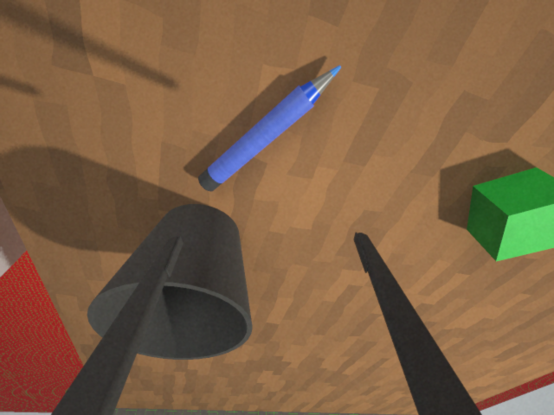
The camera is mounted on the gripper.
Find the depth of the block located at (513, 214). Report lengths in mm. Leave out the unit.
155
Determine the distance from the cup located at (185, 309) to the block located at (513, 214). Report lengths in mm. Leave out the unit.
229
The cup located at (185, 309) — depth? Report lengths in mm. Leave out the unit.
186
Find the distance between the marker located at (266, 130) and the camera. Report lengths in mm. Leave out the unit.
137
